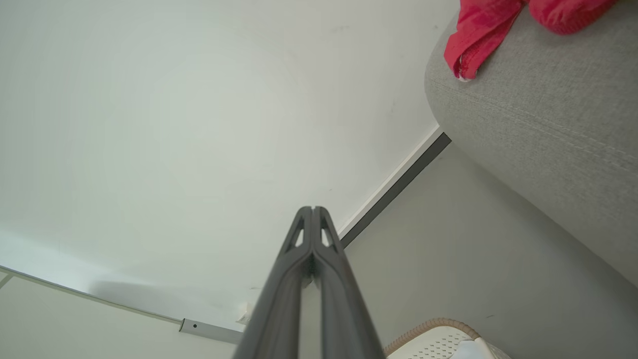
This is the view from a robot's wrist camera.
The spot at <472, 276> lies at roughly 19.4 inches from the camera.
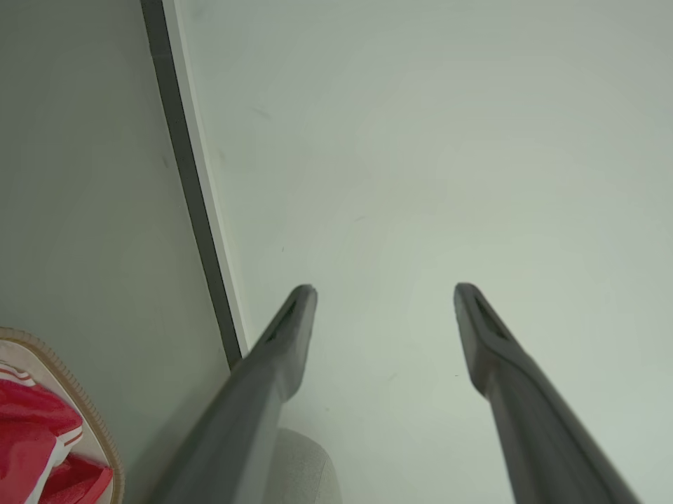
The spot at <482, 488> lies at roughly 36.9 inches from the camera.
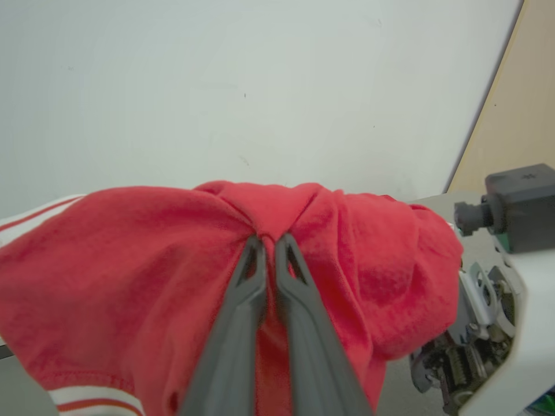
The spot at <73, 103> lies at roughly 19.2 inches from the camera.
